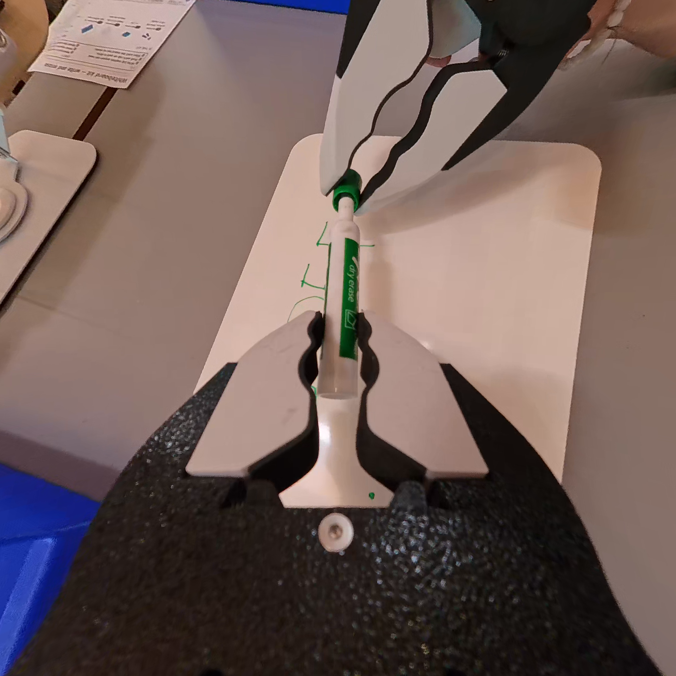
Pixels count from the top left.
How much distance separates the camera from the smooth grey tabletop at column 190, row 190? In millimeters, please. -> Its depth is about 267 millimeters.
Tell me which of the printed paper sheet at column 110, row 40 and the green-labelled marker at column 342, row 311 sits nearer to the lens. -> That would be the green-labelled marker.
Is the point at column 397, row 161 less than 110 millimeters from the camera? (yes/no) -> No
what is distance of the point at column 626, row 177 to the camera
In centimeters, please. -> That's 18.5 centimeters.
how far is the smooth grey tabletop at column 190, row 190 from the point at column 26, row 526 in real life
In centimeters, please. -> roughly 26.7 centimeters
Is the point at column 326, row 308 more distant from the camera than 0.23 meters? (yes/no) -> No
